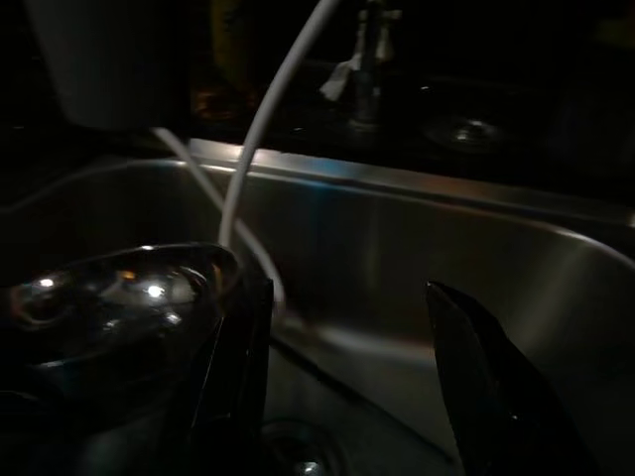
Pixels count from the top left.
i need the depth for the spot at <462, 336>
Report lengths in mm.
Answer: Approximately 87 millimeters
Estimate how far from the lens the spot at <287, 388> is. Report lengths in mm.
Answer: Approximately 417 millimeters
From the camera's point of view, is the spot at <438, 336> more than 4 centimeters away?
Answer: Yes
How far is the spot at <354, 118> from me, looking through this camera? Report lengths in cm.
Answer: Approximately 40.6 centimeters
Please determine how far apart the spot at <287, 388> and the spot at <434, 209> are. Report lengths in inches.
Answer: Approximately 9.2 inches
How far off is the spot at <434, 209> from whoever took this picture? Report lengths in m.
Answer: Approximately 0.366 meters
